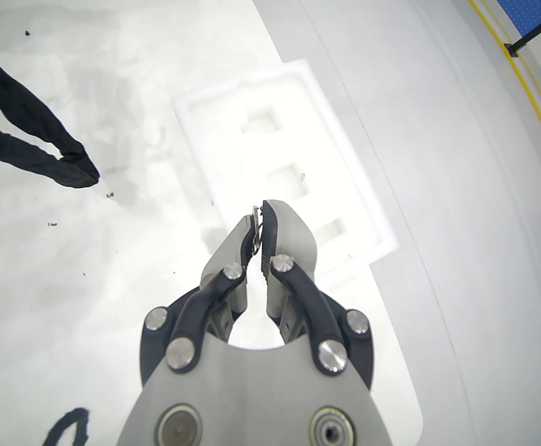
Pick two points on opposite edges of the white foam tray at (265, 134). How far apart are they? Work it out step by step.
Real size ≈ 31.0 cm
Edges: (238, 77), (334, 285)
Size in pixels = √((334 − 238)² + (285 − 77)²) = 229 px
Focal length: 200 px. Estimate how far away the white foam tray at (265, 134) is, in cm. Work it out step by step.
Depth = focal length × real size ÷ size in pixels = 200 × 31.0 ÷ 229 = 27.1 cm
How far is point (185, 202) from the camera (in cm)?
27.4
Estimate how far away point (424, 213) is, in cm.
107.2
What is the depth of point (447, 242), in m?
1.06
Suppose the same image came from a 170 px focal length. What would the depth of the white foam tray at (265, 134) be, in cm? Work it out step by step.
Depth = focal length × real size ÷ size in pixels = 170 × 31.0 ÷ 229 = 23.0 cm
